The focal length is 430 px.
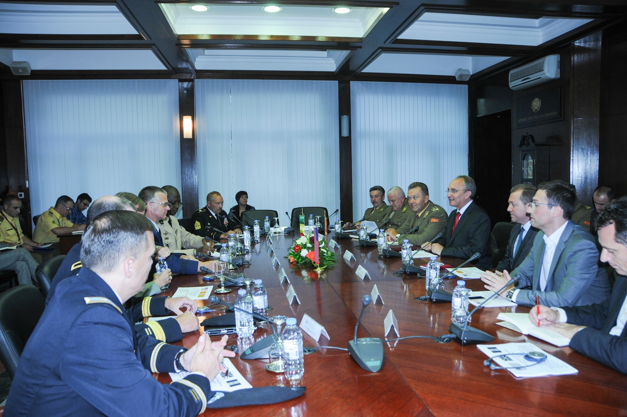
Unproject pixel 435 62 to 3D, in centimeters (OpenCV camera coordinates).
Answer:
(214, -255, 759)

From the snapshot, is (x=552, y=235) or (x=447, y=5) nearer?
(x=552, y=235)

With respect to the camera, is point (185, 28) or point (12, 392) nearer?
point (12, 392)

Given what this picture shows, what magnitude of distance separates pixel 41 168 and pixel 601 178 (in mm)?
8039

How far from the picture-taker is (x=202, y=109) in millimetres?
7168

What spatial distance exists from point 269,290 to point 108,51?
581 centimetres

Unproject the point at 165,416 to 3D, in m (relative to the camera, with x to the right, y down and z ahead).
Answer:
(-0.40, 0.56, 1.16)

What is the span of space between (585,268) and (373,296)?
109 centimetres

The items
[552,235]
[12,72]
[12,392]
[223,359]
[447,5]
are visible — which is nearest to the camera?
[12,392]

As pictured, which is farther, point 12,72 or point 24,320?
point 12,72

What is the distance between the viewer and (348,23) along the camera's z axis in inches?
225

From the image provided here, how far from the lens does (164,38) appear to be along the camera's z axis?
520 cm

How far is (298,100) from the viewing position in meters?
7.41

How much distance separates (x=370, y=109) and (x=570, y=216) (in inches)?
214

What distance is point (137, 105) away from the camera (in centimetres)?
704

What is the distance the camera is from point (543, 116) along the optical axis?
602 centimetres

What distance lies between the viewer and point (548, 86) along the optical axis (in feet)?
19.5

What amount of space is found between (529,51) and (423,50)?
147 centimetres

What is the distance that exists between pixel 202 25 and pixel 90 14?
129cm

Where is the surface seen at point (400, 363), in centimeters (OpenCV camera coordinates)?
(32, 56, 158)

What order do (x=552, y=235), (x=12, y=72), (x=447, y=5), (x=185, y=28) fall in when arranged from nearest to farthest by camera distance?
1. (x=552, y=235)
2. (x=447, y=5)
3. (x=185, y=28)
4. (x=12, y=72)

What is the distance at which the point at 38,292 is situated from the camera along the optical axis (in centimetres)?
204

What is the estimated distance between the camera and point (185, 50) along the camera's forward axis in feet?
19.7
